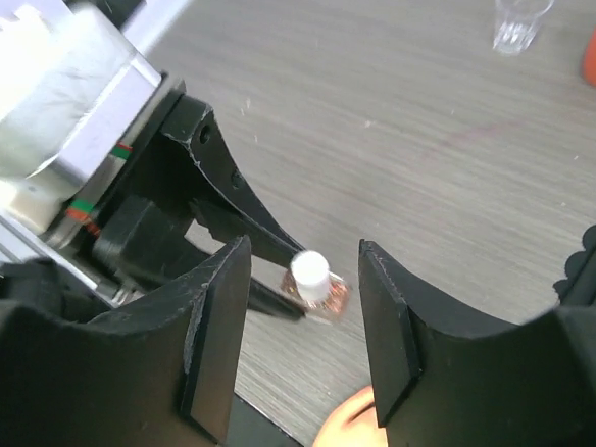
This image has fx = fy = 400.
1. How much do the fingers need to go left or right to get in line with the white cap at pixel (309, 267) (inches)? Positive means left.
-0.1
2. fingertips—the bottle at pixel (313, 288) distance (inches)?
1.3
